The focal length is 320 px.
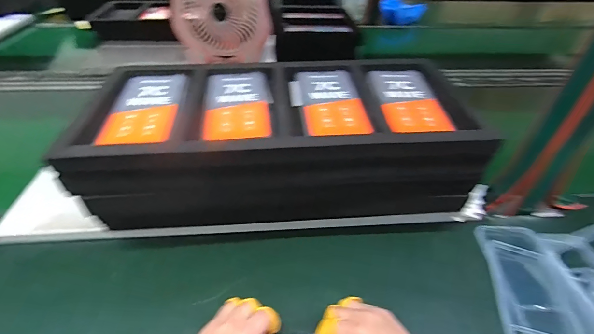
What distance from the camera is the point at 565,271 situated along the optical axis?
1.323ft

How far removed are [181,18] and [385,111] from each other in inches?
24.04

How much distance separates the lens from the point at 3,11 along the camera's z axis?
3.747 ft

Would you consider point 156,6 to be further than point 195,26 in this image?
Yes

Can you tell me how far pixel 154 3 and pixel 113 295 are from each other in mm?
980

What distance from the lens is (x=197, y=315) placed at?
38.2cm

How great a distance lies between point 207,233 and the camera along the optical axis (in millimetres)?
470

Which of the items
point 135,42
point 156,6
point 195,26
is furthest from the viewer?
point 156,6

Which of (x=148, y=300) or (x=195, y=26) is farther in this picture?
(x=195, y=26)

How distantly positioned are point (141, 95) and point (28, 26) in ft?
3.59

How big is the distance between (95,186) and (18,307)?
0.593 ft

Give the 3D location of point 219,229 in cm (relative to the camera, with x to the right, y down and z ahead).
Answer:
(-11.5, 9.3, 47.4)

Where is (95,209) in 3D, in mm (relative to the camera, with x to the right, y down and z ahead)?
(-237, 50, 378)

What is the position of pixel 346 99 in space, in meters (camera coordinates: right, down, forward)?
(0.065, -0.090, 0.426)

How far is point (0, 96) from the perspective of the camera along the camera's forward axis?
917 millimetres

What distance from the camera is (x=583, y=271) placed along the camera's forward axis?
424 mm

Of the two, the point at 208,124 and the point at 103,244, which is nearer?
the point at 208,124

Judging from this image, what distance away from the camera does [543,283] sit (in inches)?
16.48

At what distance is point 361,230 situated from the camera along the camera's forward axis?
0.46 meters

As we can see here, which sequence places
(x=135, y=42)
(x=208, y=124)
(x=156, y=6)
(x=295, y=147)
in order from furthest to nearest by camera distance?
(x=156, y=6) → (x=135, y=42) → (x=208, y=124) → (x=295, y=147)

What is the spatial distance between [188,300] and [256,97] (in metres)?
0.27

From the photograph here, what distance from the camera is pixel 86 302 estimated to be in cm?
38.8

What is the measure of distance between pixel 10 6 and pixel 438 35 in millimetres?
1660
